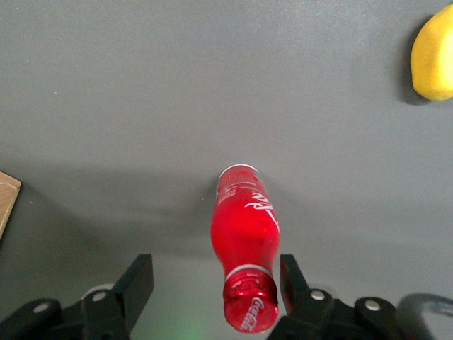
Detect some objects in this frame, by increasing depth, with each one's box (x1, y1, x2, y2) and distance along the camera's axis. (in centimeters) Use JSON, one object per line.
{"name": "red Coca-Cola bottle", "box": [211, 164, 280, 333], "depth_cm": 18.4}
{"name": "yellow lemon", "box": [411, 4, 453, 101], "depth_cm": 24.7}

